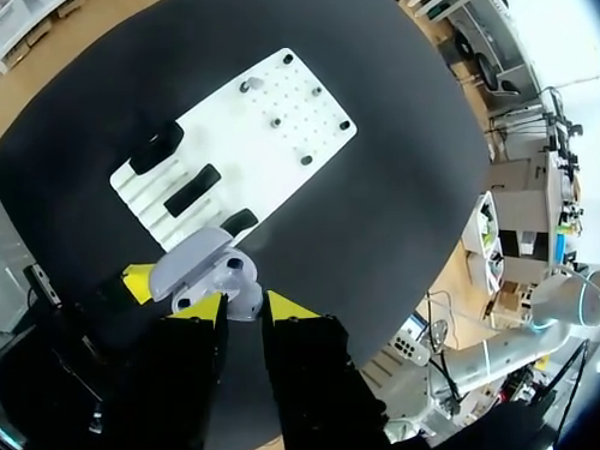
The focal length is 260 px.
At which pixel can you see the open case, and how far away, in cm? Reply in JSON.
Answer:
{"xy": [208, 264], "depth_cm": 11.1}

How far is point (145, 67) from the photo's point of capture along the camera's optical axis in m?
0.232

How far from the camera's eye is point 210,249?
108 millimetres

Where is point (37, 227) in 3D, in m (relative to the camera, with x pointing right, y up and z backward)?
(-0.325, -0.013, -0.191)

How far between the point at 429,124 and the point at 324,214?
0.290 m

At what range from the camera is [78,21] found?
1.957 feet

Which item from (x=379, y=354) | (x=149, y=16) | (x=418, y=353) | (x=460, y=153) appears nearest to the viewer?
(x=149, y=16)

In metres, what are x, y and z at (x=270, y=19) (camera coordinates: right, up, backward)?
(-0.029, 0.307, -0.289)

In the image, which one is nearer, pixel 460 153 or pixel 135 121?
pixel 135 121

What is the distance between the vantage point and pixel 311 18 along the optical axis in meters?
0.314

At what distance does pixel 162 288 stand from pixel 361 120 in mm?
352

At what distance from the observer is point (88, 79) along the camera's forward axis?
0.657ft

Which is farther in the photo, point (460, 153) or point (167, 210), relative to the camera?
point (460, 153)

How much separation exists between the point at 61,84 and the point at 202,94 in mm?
211

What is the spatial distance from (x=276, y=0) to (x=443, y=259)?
555mm

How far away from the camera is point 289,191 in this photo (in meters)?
0.309

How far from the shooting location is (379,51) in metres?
0.368

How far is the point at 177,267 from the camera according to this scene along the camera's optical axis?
102 millimetres
